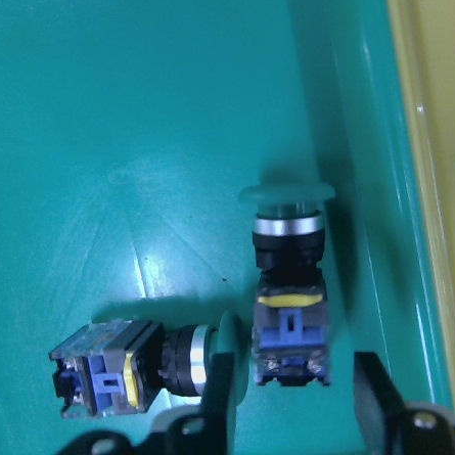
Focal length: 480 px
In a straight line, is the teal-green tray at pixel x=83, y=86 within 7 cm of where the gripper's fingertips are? No.
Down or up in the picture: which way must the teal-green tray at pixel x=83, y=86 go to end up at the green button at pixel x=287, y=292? Down.
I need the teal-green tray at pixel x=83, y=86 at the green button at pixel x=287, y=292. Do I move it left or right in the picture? Right.
